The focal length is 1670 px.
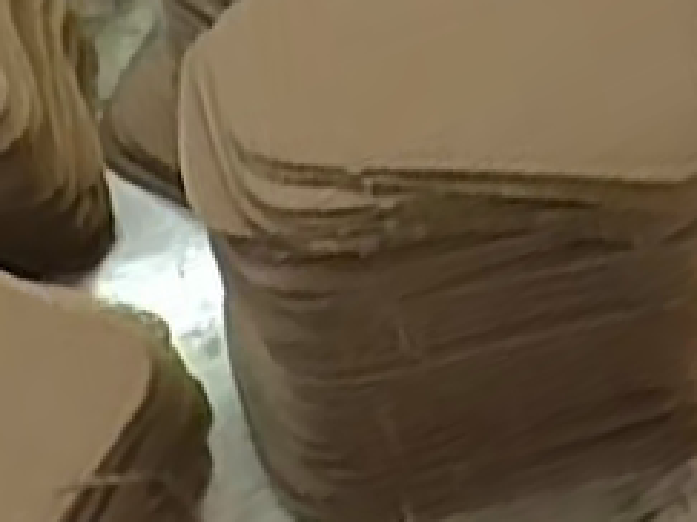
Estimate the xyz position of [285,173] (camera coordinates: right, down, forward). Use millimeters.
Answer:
(-15, -20, 388)

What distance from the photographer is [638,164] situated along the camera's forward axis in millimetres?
375

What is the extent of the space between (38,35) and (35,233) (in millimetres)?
64

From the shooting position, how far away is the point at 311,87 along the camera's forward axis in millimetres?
402

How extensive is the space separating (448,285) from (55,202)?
0.144 meters

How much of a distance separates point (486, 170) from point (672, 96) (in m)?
0.047

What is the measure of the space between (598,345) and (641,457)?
0.053 meters

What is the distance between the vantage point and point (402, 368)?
0.419 metres

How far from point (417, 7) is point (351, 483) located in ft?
0.419

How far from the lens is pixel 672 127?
37.8 cm

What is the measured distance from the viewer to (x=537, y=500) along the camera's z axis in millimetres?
459

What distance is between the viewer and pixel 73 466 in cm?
42.4

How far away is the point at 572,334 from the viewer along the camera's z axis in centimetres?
42.4

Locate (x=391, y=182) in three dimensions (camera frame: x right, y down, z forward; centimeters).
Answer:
(1.0, -1.8, 38.6)

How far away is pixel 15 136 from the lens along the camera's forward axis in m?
0.477

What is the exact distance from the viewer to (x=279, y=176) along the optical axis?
0.389 meters

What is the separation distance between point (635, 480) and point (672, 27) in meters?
0.138

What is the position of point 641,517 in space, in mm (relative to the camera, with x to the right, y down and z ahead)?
(81, 72, 462)
